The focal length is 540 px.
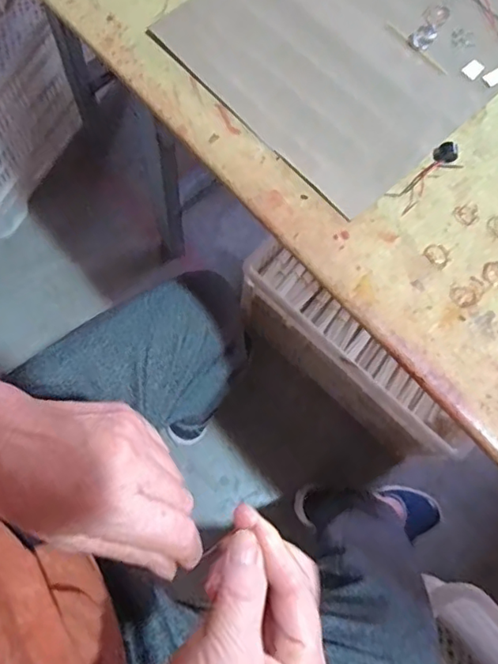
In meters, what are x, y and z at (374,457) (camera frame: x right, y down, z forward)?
(0.217, 0.218, 0.985)

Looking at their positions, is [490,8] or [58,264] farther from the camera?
[58,264]

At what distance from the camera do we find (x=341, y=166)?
369mm

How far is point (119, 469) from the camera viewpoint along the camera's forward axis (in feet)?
0.865

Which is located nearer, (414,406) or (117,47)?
(117,47)

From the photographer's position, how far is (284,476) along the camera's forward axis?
41.59 inches

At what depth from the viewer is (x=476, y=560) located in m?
1.083

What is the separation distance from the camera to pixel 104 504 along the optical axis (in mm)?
255

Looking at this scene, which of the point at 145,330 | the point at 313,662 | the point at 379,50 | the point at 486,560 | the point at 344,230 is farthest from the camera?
the point at 486,560

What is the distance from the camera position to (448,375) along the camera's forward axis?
1.095 ft

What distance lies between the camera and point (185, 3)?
38.9 centimetres

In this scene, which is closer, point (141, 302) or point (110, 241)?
point (141, 302)

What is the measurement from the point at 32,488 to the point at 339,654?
0.392 m

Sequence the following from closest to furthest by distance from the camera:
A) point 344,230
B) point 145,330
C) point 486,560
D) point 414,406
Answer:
1. point 344,230
2. point 145,330
3. point 414,406
4. point 486,560

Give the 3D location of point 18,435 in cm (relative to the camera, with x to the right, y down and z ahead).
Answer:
(-11.7, 5.2, 27.1)

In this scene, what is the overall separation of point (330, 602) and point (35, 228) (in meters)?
0.931

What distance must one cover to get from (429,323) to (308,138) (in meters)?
0.148

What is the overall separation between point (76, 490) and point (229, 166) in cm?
22.5

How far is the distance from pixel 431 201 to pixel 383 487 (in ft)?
2.537

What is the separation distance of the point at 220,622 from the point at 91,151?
1134 mm

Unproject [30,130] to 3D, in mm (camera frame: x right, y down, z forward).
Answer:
(-446, -411, 1062)

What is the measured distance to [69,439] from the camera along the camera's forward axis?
0.272 metres

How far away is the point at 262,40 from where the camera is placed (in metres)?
0.371
